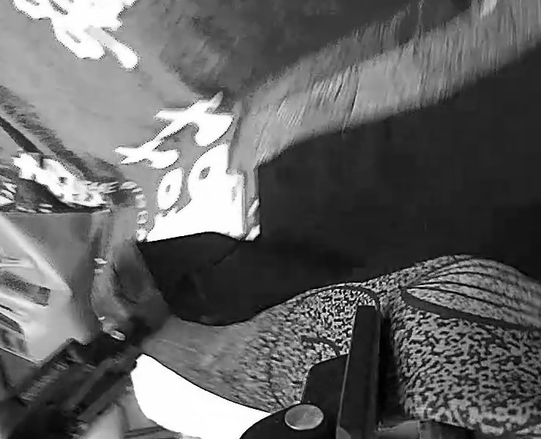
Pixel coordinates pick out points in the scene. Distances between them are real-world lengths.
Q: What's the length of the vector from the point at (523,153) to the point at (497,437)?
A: 0.184 metres
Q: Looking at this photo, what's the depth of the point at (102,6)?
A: 0.406 metres
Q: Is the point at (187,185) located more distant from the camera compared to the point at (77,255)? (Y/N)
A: N
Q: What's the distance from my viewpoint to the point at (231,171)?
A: 0.552 metres
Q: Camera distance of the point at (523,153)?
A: 0.214 metres
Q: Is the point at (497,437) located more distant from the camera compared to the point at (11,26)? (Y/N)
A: N
